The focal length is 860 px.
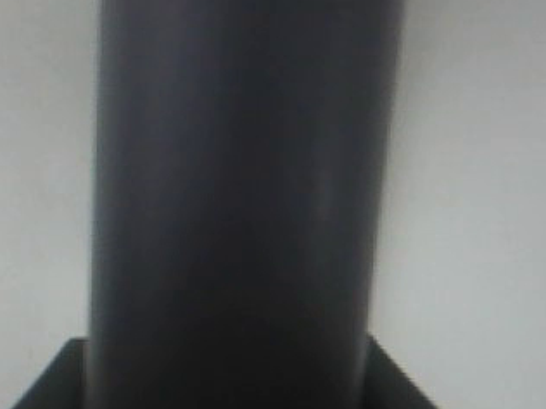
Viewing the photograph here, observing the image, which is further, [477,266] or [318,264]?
[477,266]

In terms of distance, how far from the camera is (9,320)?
0.709ft

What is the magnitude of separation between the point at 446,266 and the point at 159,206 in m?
0.15

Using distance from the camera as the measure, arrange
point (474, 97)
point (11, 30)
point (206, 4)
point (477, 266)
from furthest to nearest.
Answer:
1. point (477, 266)
2. point (474, 97)
3. point (11, 30)
4. point (206, 4)

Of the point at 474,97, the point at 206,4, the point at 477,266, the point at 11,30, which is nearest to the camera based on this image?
the point at 206,4

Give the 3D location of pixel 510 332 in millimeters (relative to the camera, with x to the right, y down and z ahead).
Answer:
(63, 34, 238)

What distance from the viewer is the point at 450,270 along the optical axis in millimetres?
225

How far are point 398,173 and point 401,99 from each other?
19 mm

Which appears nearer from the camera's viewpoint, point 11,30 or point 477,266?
point 11,30

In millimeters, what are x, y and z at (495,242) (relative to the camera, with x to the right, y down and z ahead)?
(56, 9, 223)

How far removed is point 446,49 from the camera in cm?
19.6

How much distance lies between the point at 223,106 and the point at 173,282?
19 millimetres

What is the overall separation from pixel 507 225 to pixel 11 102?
12.4cm

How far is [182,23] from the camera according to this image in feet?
0.27

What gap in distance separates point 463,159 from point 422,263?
0.098ft

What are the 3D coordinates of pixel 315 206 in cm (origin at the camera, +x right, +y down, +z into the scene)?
(0.4, 0.0, 9.1)

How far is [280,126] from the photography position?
86 millimetres

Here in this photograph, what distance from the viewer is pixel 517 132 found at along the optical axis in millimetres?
208

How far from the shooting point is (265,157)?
3.39 inches

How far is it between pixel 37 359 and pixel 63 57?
8.3cm

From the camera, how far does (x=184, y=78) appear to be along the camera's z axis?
0.276ft

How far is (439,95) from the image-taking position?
0.20m

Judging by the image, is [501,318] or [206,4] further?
[501,318]
